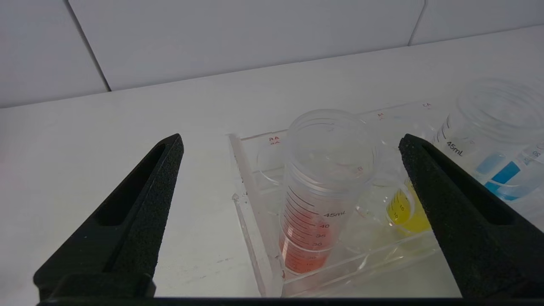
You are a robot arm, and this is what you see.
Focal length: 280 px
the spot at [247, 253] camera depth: 191 mm
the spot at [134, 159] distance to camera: 242 mm
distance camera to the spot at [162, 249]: 191 mm
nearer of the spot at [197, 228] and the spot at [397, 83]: The spot at [197, 228]
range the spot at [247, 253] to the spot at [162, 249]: 60 mm
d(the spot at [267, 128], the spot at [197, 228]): 118 mm
